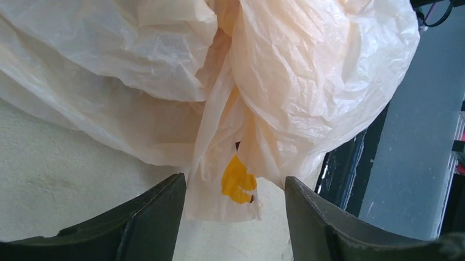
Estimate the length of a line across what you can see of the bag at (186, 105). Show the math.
True size ≈ 20.1 cm
Edges: (15, 105), (384, 105)
Apparent size = 384 − 15 = 369 px
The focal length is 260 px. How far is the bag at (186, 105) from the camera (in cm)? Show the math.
Distance from the camera = focal length × true size ÷ apparent size = 260 × 20.1 ÷ 369 = 14.2 cm
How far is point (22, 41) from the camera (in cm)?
13.1
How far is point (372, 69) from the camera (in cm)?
12.7
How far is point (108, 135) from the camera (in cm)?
16.6
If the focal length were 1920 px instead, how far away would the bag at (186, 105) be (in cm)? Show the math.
Distance from the camera = focal length × true size ÷ apparent size = 1920 × 20.1 ÷ 369 = 104.6 cm
